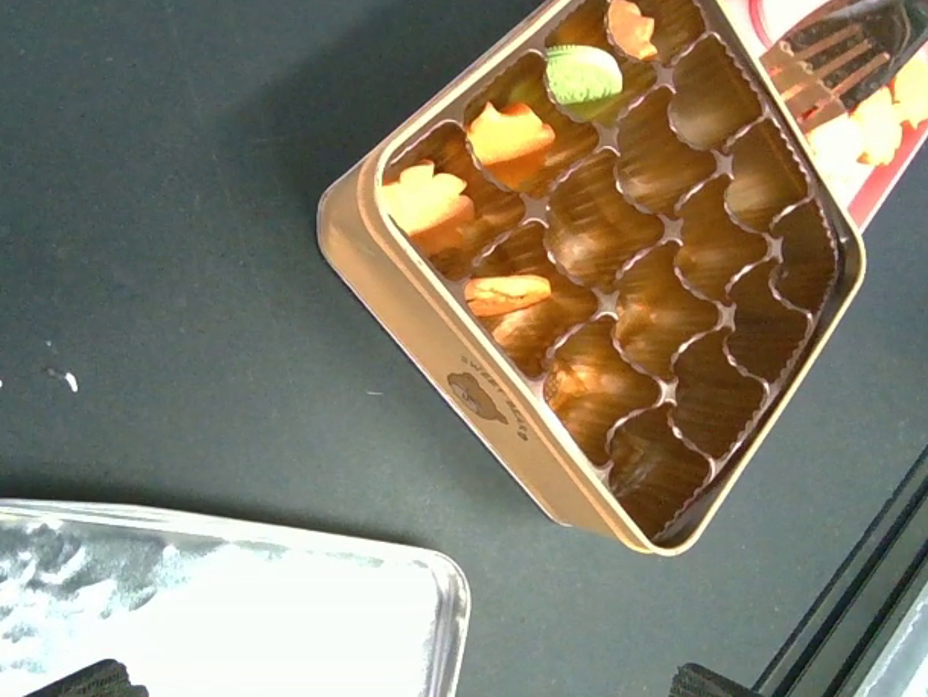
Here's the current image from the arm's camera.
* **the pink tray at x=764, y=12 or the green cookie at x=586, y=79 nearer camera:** The green cookie
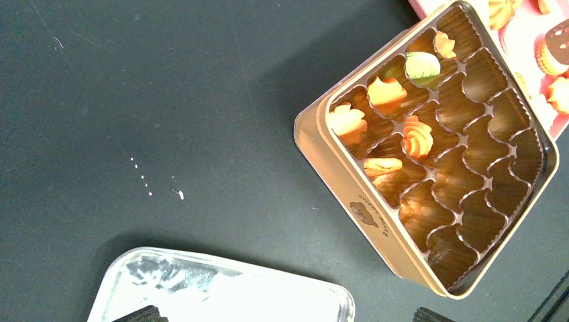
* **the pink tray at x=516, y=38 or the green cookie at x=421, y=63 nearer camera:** The green cookie
